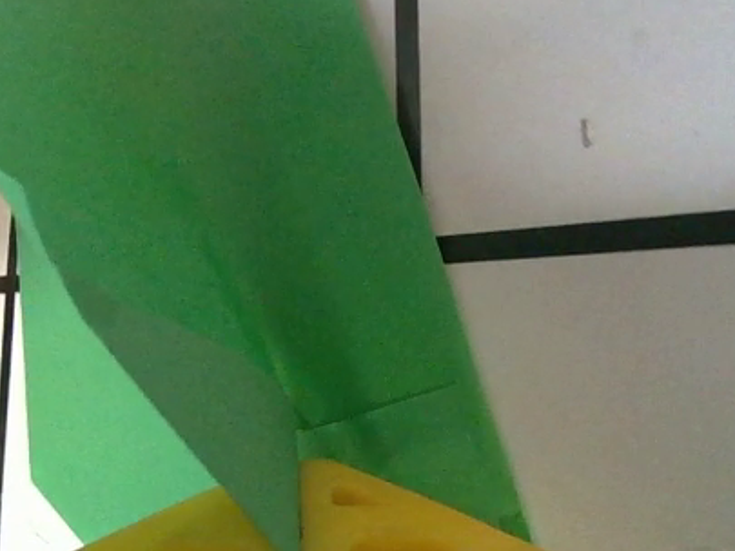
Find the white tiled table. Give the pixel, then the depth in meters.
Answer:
[646,33], 0.091 meters

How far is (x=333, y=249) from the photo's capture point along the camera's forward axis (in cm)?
10.6

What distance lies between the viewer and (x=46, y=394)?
0.471 feet

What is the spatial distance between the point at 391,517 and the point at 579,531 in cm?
2.7

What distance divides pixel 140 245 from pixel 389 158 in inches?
1.55

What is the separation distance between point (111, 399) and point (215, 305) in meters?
0.038

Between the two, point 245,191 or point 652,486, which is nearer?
point 652,486

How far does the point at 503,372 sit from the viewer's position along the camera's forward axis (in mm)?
96

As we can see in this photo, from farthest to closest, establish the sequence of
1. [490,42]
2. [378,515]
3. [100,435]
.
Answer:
[100,435]
[490,42]
[378,515]

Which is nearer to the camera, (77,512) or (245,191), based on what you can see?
(245,191)

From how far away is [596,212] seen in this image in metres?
0.092

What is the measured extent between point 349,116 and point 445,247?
0.98 inches

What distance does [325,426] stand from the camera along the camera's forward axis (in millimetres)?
105

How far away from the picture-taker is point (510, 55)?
3.90 inches

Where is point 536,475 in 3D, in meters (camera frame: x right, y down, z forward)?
(0.021, 0.025, 0.093)

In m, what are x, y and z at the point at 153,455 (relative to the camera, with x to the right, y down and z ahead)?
(-0.038, 0.032, 0.126)

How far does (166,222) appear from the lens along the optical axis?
110 mm

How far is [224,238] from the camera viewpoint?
113mm
